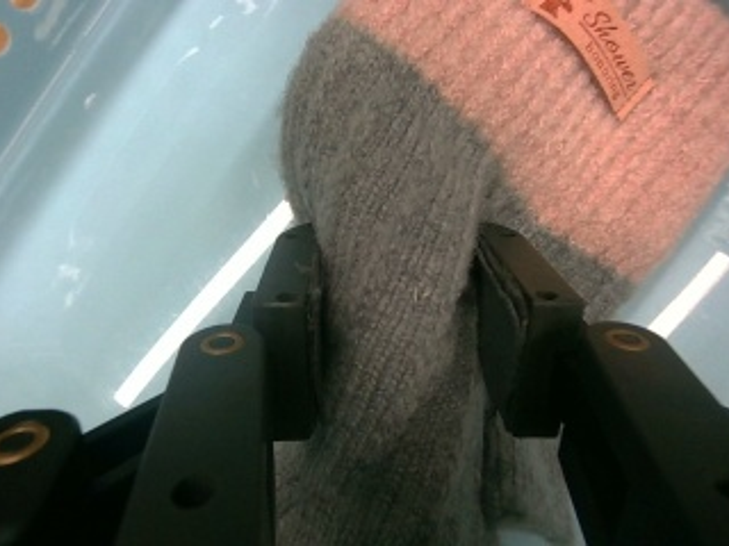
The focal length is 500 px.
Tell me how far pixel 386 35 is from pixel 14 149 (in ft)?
0.388

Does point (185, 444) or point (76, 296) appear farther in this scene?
point (76, 296)

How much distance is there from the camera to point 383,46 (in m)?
0.104

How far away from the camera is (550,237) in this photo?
105 mm

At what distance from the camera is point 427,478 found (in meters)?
0.093

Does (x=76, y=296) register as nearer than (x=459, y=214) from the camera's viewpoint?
No

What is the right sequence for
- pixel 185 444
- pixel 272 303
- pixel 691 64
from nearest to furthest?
pixel 185 444
pixel 272 303
pixel 691 64

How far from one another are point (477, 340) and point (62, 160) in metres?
0.133

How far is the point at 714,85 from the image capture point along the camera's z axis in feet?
0.326

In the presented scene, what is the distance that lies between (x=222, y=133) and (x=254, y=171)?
0.051ft

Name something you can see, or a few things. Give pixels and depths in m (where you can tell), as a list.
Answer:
- grey-pink sock (452, 205)
- blue basket (51, 228): 0.147 m

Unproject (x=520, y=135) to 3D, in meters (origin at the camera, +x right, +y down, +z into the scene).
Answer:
(0.035, -0.030, 0.109)

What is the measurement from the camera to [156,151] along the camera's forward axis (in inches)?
5.74

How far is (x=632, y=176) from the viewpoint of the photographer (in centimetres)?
10.4

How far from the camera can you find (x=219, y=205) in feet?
0.466

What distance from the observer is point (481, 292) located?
0.094 metres

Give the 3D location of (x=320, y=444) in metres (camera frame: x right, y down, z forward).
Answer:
(-0.008, 0.032, 0.093)
